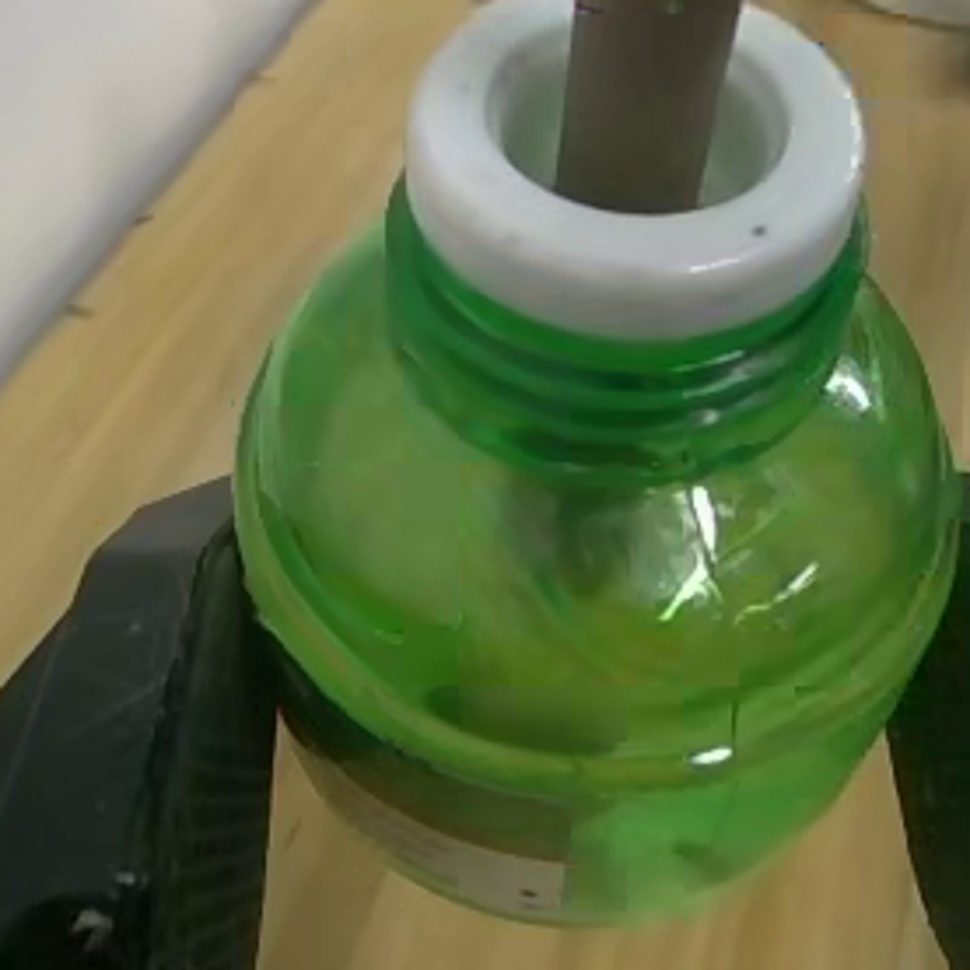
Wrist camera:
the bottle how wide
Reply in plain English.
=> roughly 0.04 meters
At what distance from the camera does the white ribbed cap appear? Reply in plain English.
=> The white ribbed cap sits about 0.06 meters away.
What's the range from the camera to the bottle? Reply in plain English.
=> Roughly 0.07 meters from the viewpoint.
